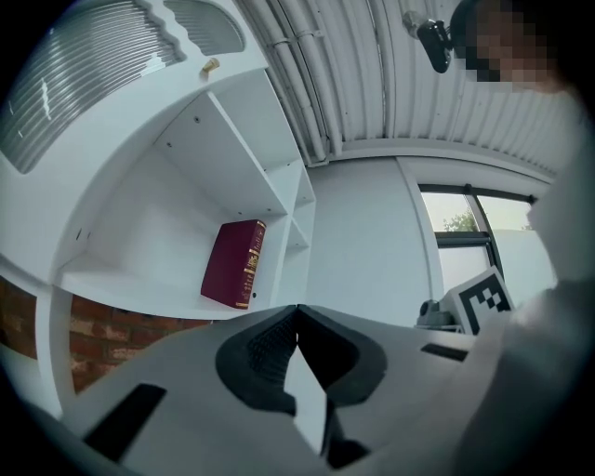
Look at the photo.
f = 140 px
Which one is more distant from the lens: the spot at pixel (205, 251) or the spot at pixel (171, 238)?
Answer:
The spot at pixel (205, 251), by depth.
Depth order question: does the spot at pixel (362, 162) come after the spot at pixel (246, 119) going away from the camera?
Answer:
Yes.
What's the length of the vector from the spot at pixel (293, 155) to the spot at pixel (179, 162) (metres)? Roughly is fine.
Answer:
Best guess: 0.45 meters.
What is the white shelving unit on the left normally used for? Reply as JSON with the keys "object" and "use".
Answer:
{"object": "white shelving unit", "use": "storing and displaying things"}
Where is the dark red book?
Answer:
The dark red book is on a shelf of the white shelving unit.
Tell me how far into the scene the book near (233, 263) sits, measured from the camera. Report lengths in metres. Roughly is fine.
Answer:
I'd estimate 0.33 meters.
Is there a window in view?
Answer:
Yes, on the right.
